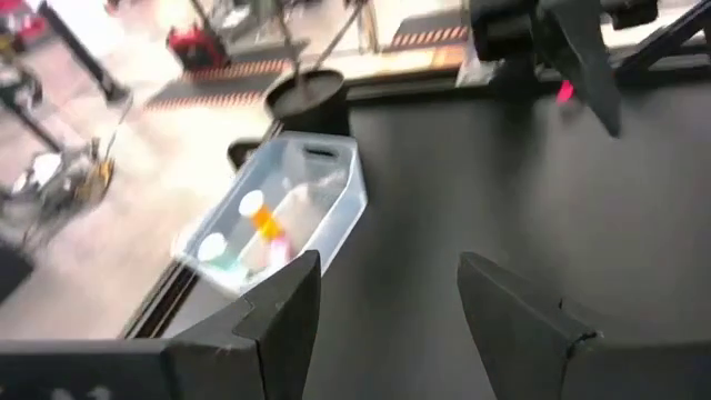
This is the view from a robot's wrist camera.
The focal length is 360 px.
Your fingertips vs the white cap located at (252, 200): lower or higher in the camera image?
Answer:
lower
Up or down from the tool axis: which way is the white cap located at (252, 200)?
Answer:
down
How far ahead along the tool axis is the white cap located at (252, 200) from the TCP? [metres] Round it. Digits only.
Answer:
0.30
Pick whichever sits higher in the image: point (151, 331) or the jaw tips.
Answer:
the jaw tips
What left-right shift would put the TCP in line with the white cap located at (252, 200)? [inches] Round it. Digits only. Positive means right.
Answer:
-5
